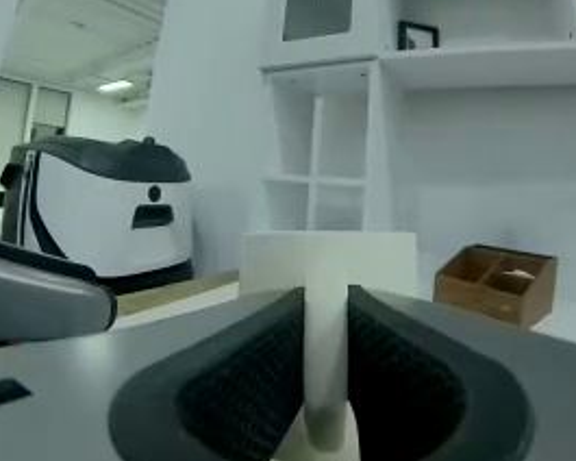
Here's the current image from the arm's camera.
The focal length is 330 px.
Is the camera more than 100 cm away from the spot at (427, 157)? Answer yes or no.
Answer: no
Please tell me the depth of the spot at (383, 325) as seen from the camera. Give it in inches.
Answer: 3.7 in
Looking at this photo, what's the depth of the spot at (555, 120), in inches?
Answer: 23.5 in
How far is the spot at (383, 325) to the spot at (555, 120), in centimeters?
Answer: 82.4 cm
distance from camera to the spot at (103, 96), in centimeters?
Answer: 560.6 cm
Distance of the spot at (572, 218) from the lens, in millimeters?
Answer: 581 mm
